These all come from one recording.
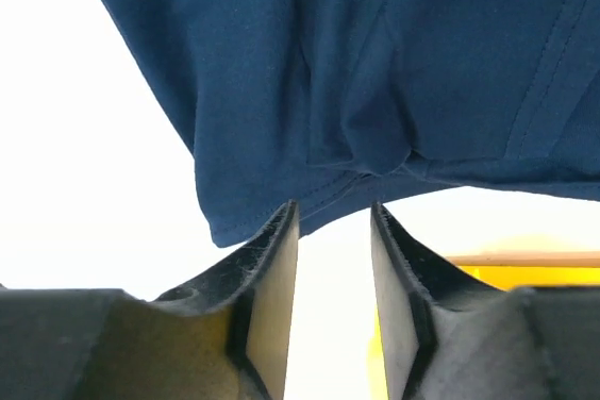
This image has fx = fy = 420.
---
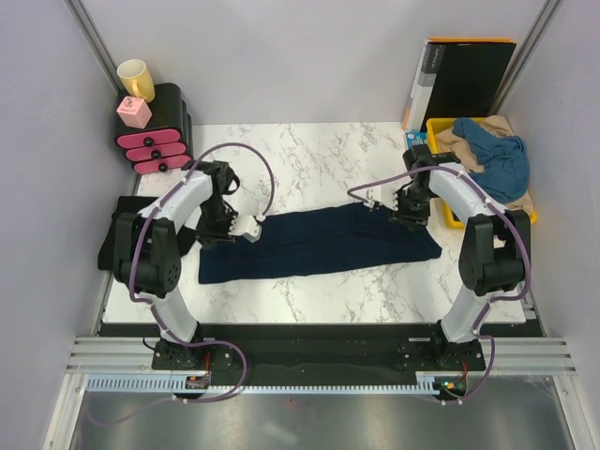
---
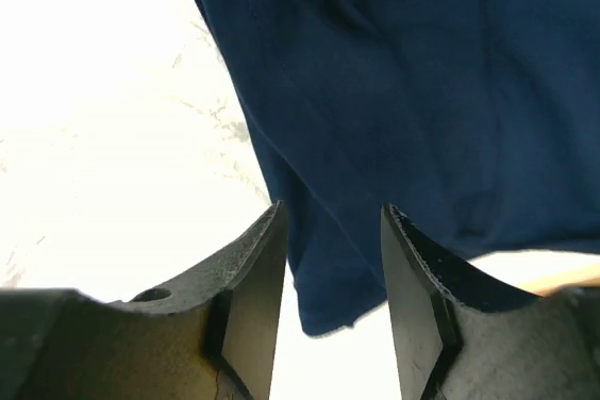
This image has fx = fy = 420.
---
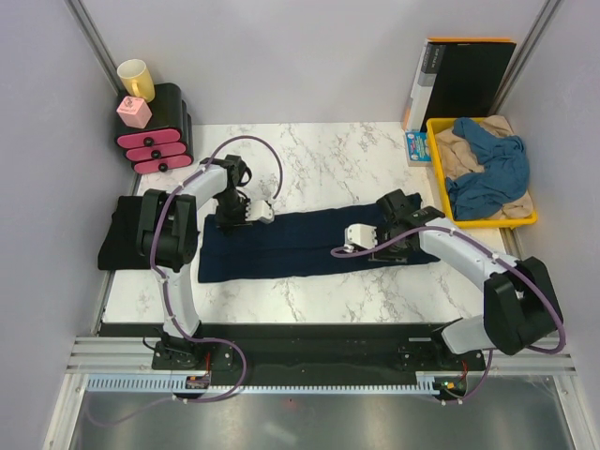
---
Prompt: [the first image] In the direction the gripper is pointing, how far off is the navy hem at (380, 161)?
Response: Around 3.1 cm forward.

